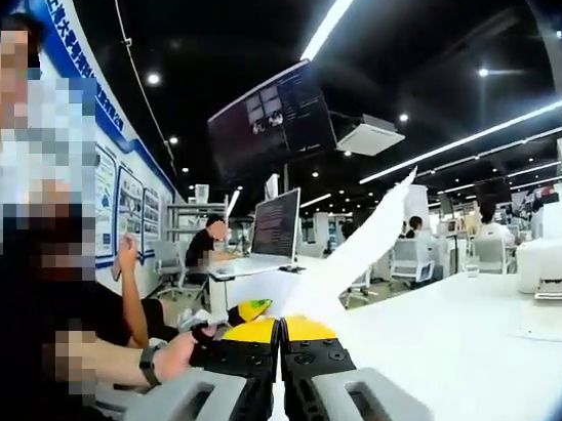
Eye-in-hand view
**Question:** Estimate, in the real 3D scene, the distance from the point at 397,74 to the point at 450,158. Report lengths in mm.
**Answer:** It's about 3310 mm.

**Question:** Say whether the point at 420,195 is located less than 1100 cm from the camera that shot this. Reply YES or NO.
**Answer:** YES.

